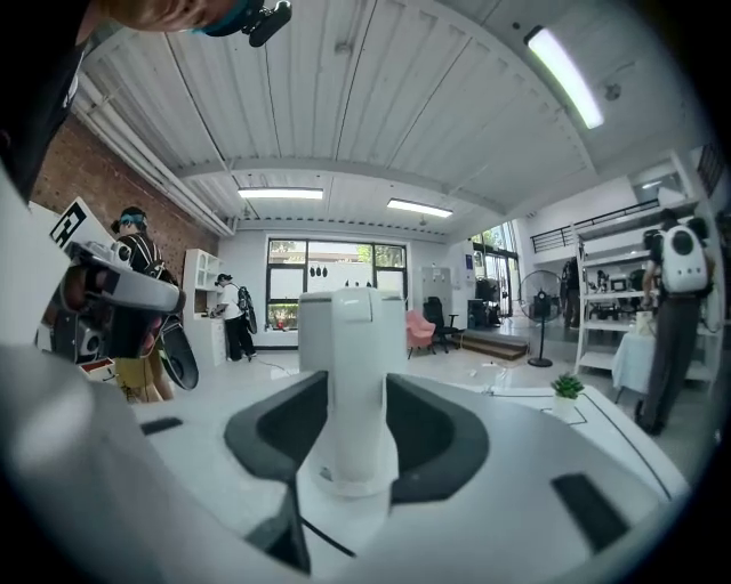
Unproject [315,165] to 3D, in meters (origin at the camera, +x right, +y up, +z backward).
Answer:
(-0.521, 1.619, -1.894)

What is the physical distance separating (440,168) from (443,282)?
2.62 m

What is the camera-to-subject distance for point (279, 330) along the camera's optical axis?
12.019ft

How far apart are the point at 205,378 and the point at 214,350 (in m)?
0.56

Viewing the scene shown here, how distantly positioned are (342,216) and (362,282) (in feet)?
5.42

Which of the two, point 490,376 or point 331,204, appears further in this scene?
point 331,204

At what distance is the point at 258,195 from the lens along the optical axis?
2.02 metres

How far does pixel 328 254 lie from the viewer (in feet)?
13.61

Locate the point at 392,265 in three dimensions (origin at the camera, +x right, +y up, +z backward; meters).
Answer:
(0.943, 0.711, -4.471)

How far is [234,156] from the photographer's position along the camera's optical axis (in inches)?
63.54

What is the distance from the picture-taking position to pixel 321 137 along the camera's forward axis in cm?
156.8

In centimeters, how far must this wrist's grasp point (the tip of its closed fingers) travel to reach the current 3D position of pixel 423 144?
251.0

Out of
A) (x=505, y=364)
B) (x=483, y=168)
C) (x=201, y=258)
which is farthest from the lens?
(x=201, y=258)

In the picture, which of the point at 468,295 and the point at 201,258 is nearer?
the point at 201,258

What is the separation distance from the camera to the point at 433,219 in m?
3.61

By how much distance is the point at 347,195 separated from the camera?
110.32 inches

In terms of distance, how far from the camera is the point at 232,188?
2.24 meters

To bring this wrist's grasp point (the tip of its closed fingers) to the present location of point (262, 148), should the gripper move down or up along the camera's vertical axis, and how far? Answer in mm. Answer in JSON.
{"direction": "up", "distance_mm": 1822}

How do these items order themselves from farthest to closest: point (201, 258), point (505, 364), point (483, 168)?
point (201, 258)
point (505, 364)
point (483, 168)

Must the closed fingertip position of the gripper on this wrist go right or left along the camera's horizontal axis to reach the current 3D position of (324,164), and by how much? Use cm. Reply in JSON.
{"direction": "left", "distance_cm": 40.2}

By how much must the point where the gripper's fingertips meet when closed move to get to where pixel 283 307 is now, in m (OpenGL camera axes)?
(-1.693, -0.307, -3.750)

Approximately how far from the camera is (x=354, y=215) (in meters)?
3.52

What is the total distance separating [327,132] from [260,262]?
2956 mm

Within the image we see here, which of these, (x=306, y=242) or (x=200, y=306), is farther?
(x=306, y=242)

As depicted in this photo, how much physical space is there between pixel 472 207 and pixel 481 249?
1.95 m

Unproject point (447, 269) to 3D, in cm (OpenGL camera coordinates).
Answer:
(224.7, 55.4, -397.6)

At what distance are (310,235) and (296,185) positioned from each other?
5.079 feet
